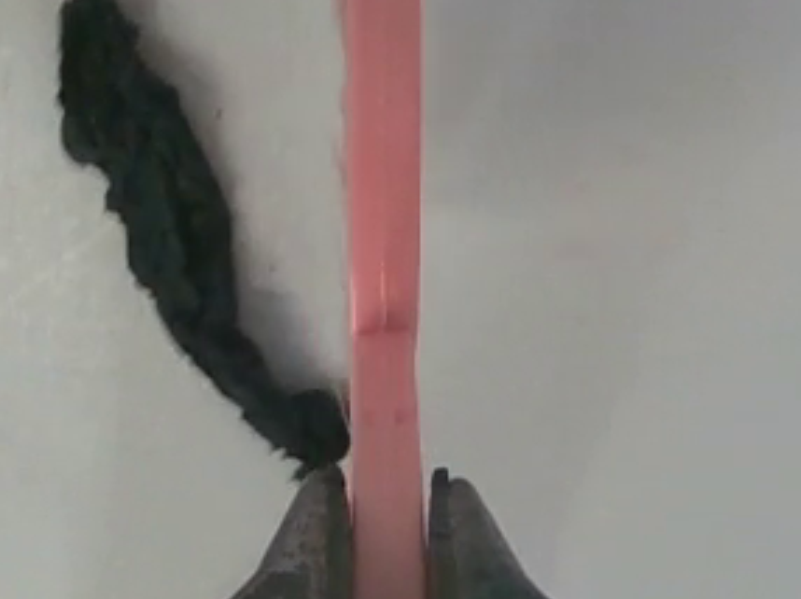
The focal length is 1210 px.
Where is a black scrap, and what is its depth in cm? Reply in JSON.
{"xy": [130, 132], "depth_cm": 30.2}
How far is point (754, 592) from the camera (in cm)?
37.2
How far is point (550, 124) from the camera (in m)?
0.302
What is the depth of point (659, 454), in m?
0.349
